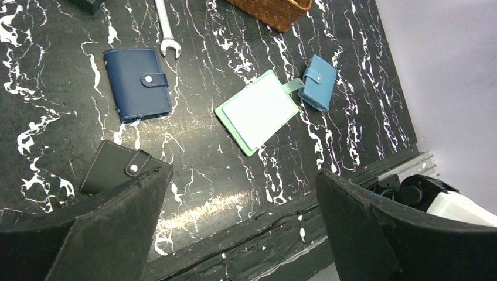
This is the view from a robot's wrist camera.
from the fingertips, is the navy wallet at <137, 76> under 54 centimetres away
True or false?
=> True.
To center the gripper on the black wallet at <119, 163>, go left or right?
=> left
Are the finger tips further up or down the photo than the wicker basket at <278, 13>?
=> Down.
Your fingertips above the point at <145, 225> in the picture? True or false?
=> True.
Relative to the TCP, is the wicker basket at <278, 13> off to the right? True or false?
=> True.
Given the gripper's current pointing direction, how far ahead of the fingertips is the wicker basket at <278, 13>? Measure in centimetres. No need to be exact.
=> 43
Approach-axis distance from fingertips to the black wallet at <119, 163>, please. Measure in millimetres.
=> 118
